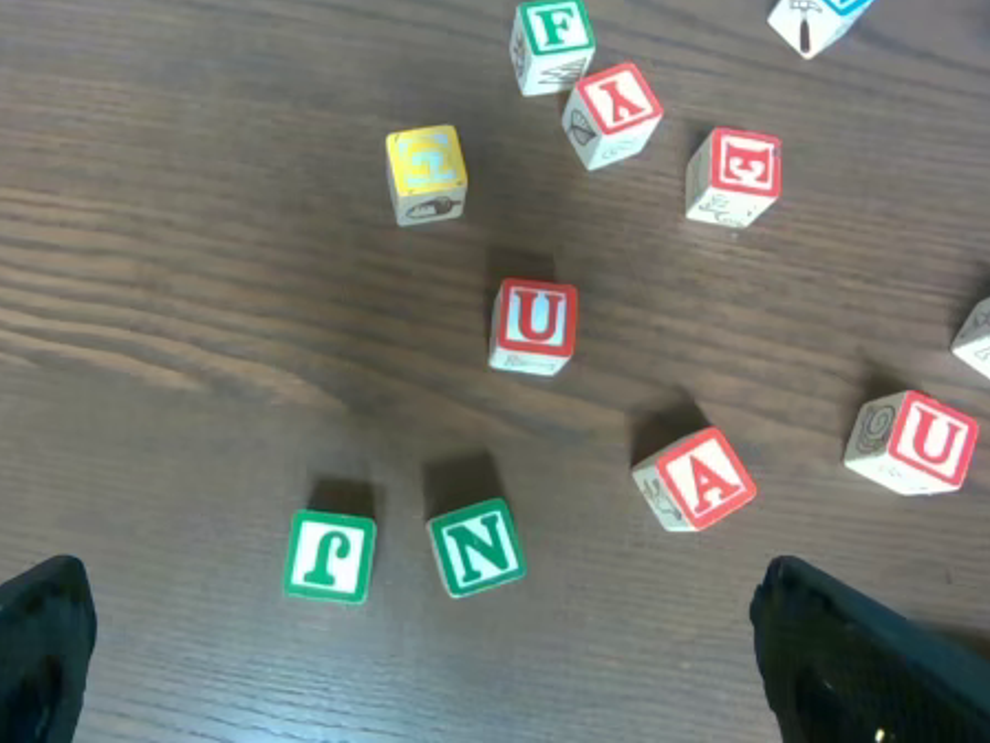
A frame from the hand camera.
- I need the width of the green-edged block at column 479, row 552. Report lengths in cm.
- ~3.0 centimetres.
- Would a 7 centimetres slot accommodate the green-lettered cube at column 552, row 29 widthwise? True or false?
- True.
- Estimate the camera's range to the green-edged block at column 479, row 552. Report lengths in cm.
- ~25.9 centimetres.
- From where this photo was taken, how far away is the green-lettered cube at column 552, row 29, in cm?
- ~32.2 centimetres.
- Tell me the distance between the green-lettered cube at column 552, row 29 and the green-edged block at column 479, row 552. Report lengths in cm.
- ~23.0 centimetres.
